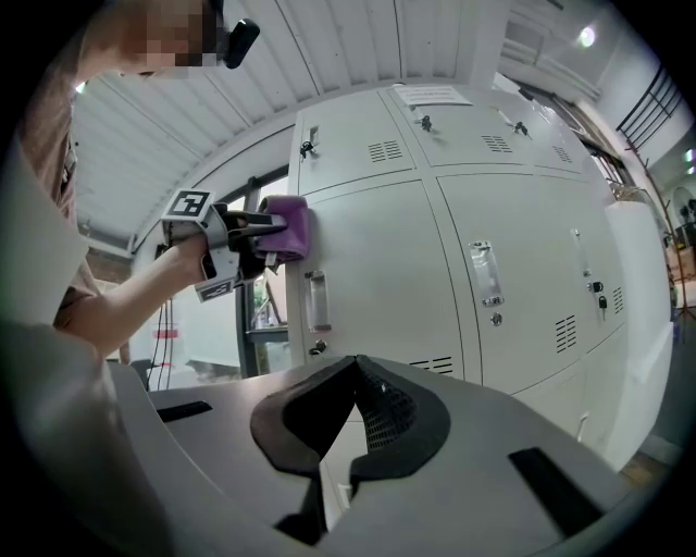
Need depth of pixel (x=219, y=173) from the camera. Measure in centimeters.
I'd estimate 123.6 centimeters.
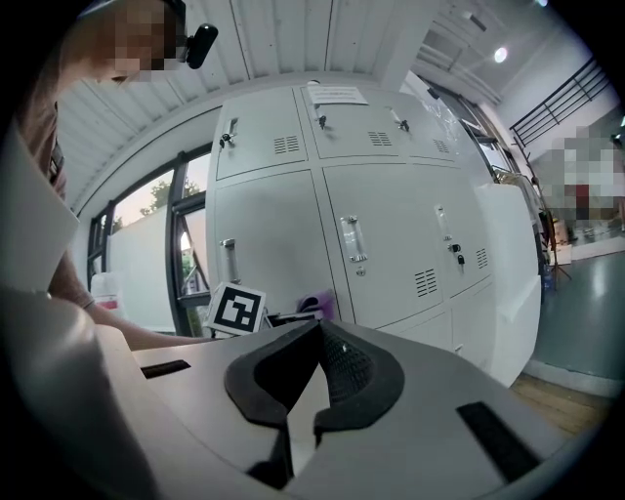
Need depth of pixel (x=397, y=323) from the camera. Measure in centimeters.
I'd estimate 30.6 centimeters.
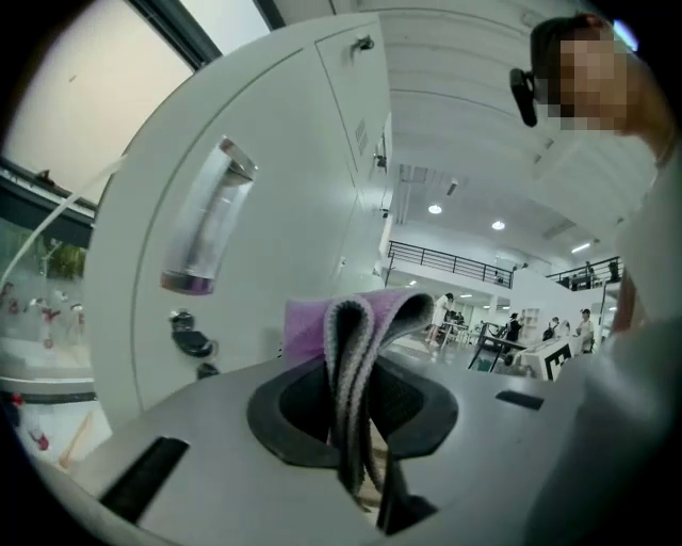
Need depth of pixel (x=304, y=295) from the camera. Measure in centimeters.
I'd estimate 24.7 centimeters.
